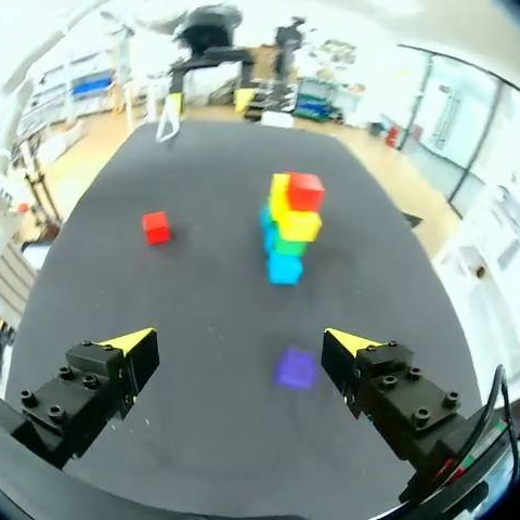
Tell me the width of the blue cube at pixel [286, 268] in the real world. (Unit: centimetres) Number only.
4.0

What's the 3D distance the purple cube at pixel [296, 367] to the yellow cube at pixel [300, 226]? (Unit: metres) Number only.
0.138

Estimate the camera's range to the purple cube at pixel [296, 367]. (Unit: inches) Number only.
7.1

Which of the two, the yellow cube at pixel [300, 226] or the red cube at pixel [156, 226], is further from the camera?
red cube

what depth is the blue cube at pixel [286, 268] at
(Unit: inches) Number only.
10.3

